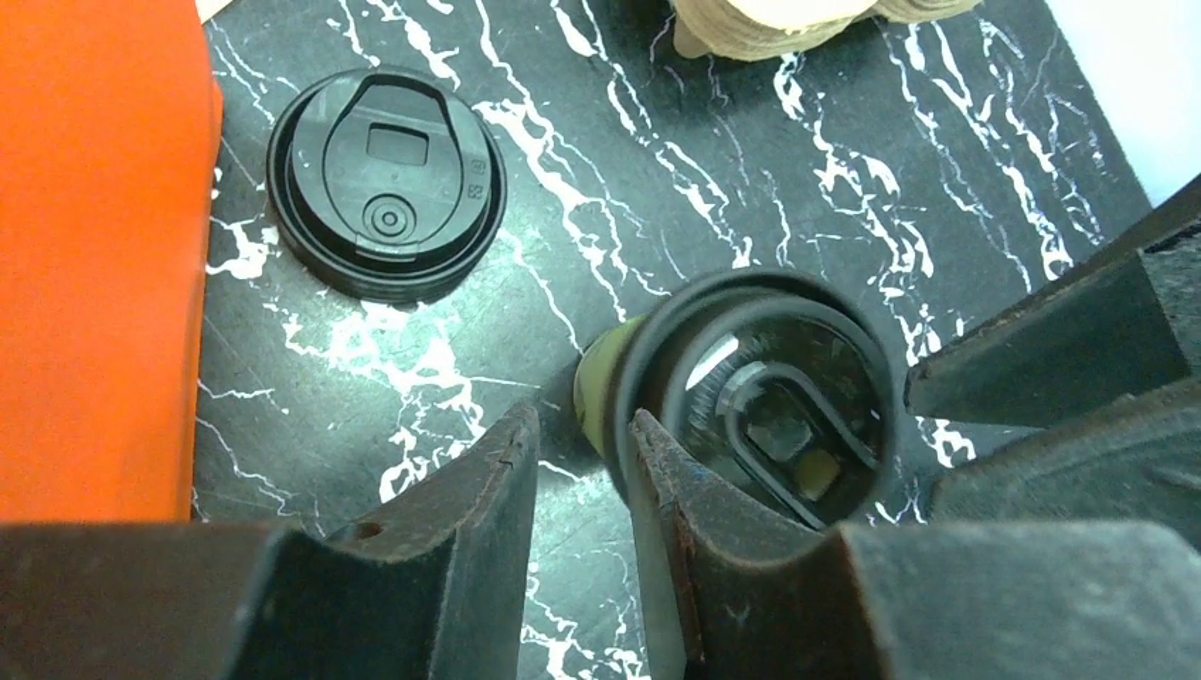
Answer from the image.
Operator: Can you estimate how wide the black lid at (385, 166) actually is (mm)? Answer in JSON.
Robot: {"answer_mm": 86}
